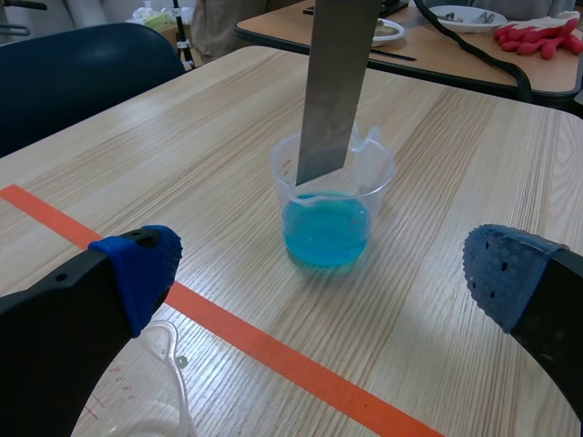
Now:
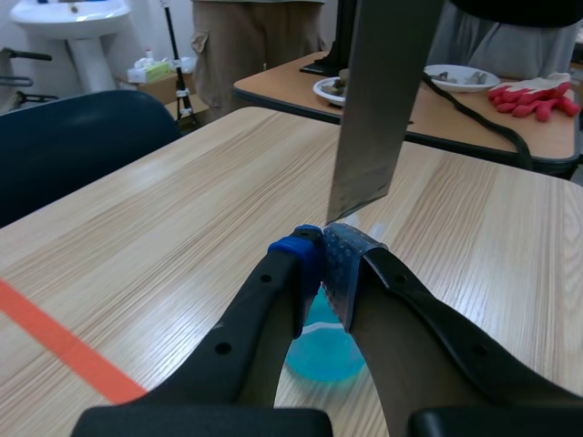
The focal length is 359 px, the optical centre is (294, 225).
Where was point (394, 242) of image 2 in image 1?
[393, 161]
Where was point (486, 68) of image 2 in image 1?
[494, 9]
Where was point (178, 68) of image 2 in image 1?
[178, 18]
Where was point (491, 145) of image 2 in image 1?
[492, 79]
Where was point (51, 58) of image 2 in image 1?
[46, 8]
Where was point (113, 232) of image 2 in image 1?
[126, 153]
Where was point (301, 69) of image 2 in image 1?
[304, 11]
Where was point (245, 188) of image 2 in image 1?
[250, 116]
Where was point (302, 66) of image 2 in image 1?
[306, 8]
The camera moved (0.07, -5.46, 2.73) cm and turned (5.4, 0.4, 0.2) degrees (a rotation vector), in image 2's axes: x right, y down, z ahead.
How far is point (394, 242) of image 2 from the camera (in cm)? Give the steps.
In image 1: (393, 161)
Lens distortion: small
With the camera's turn undone = (393, 161) rotated by (-5.4, -0.4, -0.2) degrees = (389, 195)
Parallax in y = 195 − 242 = -47 px
Pixels from centre = 195 − 225 = -30 px
Depth = (focal length × move down − pixels from centre × move ahead) ÷ parallax = (359 × (-5.46) − (-30) × 2.73) ÷ (-47) = (-1960.14 − (-81.9)) ÷ (-47) = -1878.24 ÷ (-47) = 40.0 cm
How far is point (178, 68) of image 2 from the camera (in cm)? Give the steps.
In image 1: (178, 18)
Lens distortion: small
With the camera's turn undone = (178, 18) rotated by (-5.4, -0.4, -0.2) degrees = (180, 61)
Parallax in y = 61 − 68 = -7 px, too small to triangulate
Estimated depth ≈ 178.0 cm
